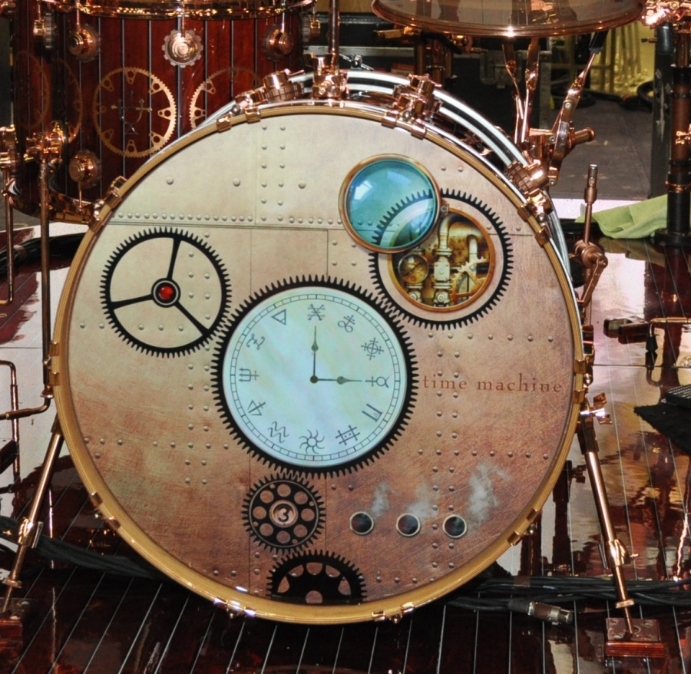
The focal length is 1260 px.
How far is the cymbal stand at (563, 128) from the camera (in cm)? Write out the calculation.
Endpoints: (605, 32), (541, 185)
Actual span: about 41.3 cm
Apparent span = sqrt((605 - 541)^2 + (185 - 32)^2) = 166 px
Depth = focal length * actual span / apparent span = 1260 * 41.3 / 166 = 313.5 cm
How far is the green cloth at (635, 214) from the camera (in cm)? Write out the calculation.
Endpoints: (593, 219), (667, 200)
Actual span: about 33.7 cm
Apparent span = sqrt((667 - 593)^2 + (219 - 200)^2) = 76 px
Depth = focal length * actual span / apparent span = 1260 * 33.7 / 76 = 558.7 cm
